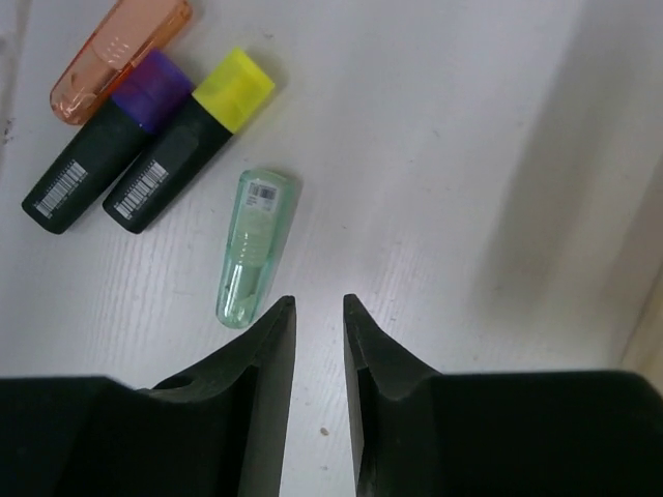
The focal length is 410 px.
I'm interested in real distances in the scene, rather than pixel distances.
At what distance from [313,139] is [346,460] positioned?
7.37 inches

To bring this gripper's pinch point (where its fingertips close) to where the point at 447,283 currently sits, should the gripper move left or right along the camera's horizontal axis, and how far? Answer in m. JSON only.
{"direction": "right", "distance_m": 0.069}

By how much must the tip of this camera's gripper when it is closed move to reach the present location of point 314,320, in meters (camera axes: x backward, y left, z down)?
(-0.080, 0.005, 0.019)

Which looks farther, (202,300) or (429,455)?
(202,300)

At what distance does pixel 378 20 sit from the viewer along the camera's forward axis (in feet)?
0.670

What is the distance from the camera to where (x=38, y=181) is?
19.9 centimetres

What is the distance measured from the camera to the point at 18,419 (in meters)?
0.032

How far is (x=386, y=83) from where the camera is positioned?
20.9cm

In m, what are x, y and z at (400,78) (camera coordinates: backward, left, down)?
(-0.209, -0.034, -0.089)

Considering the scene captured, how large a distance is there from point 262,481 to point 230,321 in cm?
13.3

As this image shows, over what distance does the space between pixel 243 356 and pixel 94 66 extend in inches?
6.91

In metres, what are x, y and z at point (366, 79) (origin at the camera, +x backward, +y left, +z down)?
(-0.209, -0.017, -0.088)

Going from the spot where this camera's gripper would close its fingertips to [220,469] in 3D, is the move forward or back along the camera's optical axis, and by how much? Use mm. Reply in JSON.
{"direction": "back", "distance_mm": 87}

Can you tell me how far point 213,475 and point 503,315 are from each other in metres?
0.207

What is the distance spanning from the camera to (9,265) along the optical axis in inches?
8.47

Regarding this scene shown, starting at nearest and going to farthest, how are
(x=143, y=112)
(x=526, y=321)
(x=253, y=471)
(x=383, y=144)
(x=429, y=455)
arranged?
(x=429, y=455) → (x=253, y=471) → (x=143, y=112) → (x=383, y=144) → (x=526, y=321)

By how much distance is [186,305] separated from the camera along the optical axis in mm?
224

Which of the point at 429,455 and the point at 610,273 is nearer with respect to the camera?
the point at 429,455

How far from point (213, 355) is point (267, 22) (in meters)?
0.177

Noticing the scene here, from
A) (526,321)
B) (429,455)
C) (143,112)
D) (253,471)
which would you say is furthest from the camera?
(526,321)

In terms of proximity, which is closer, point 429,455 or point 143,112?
point 429,455

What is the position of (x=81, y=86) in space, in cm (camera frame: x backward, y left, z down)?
(-19.2, 12.0, -7.8)

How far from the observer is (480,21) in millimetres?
207

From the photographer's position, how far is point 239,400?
0.070 metres

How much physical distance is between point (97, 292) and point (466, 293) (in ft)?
0.666

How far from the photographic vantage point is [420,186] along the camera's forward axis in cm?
21.9

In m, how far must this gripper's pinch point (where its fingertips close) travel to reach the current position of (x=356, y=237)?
0.080
